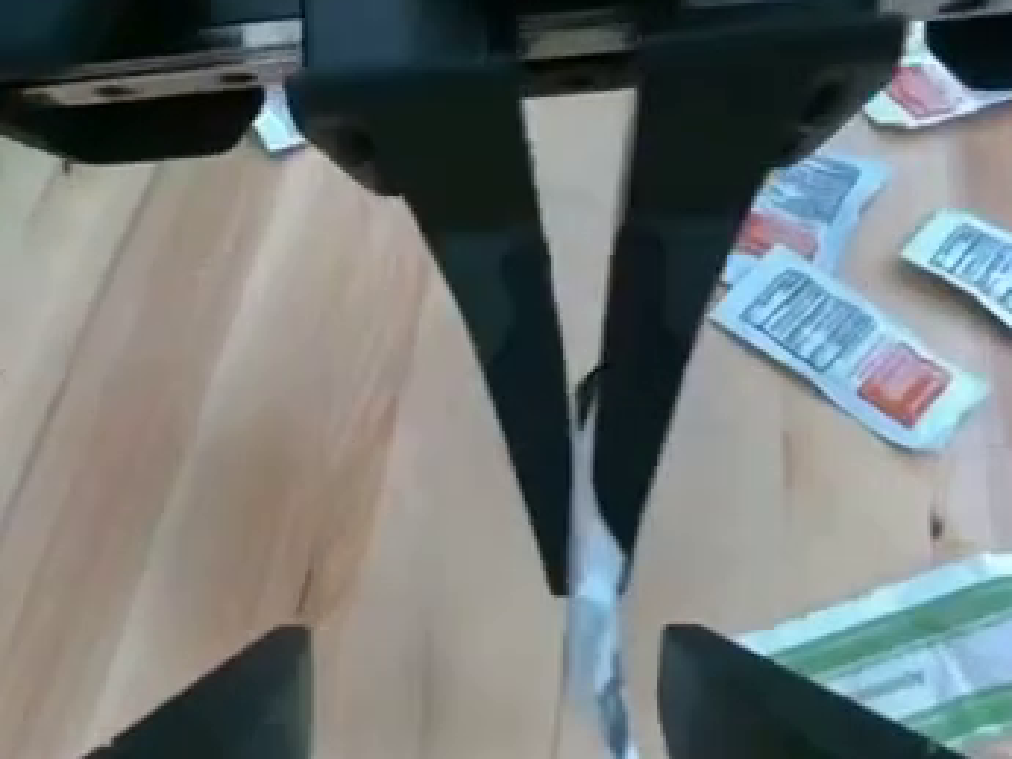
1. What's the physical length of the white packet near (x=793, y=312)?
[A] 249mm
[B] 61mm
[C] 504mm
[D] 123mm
B
